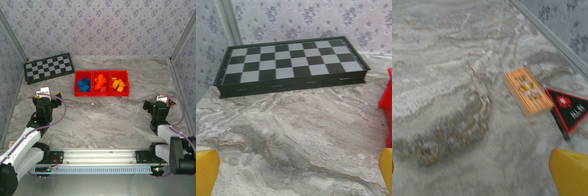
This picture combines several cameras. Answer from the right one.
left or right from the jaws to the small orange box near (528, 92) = Right.
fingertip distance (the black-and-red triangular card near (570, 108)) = 139 mm.
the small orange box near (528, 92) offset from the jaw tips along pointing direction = 95 mm.
